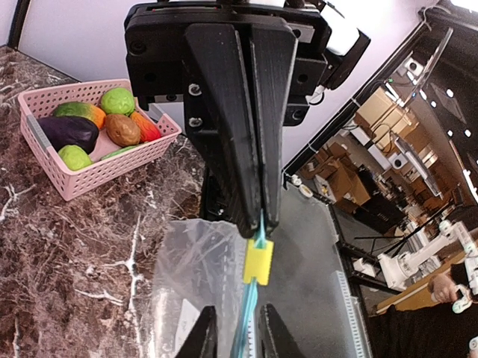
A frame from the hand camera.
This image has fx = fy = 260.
Align with the purple eggplant: left or right?
Left
Moving forward 530 mm along where it's aimed, does the hand stay short of the purple eggplant?
No
